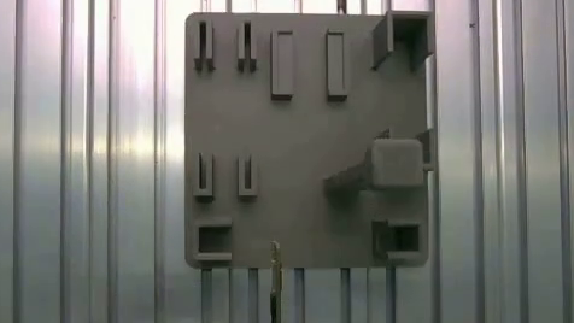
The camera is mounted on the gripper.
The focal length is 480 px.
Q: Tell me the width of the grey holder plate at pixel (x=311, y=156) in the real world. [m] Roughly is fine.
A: I'd put it at 0.20m.
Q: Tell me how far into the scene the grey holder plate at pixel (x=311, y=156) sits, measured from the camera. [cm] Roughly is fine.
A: The camera is 41cm from the grey holder plate at pixel (x=311, y=156).
